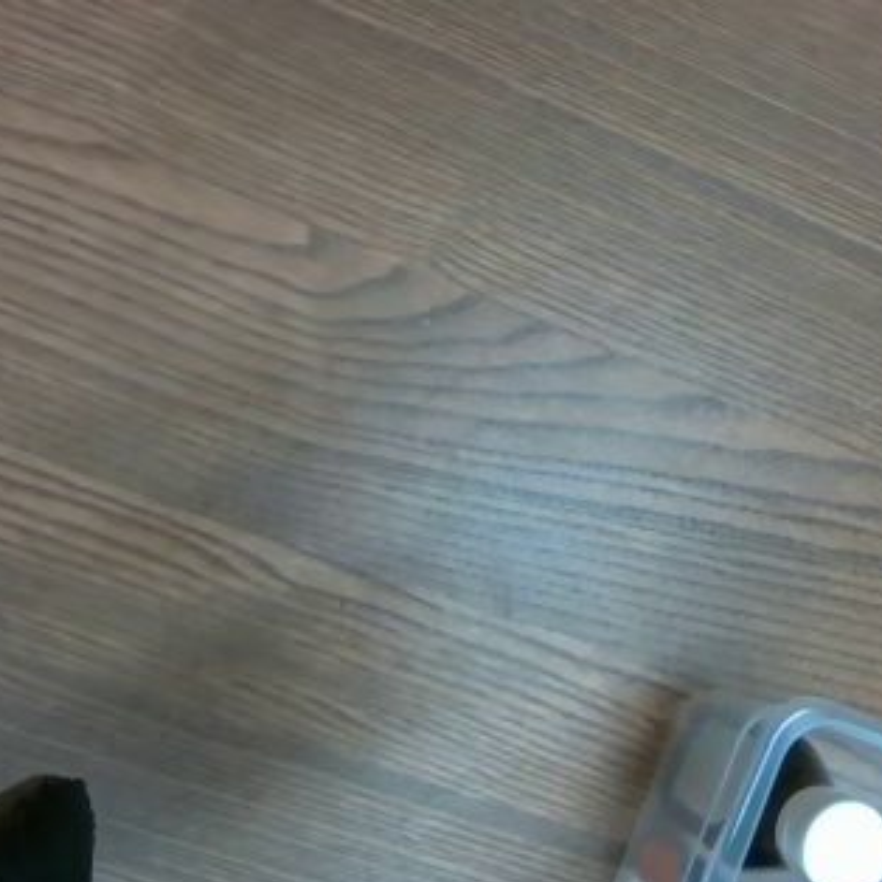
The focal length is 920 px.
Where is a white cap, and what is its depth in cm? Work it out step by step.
Position in the image: (835, 841)
Opposite edges: (805, 873), (867, 804)
Size in the image = √((867 - 805)² + (873 - 804)²) = 93 px
Actual size ≈ 2.8 cm
Distance from the camera = focal length · actual size / size in the image = 920 · 2.8 / 93 = 27.7 cm
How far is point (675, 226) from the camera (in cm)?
39.3
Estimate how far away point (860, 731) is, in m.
0.302
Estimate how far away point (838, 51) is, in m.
0.412
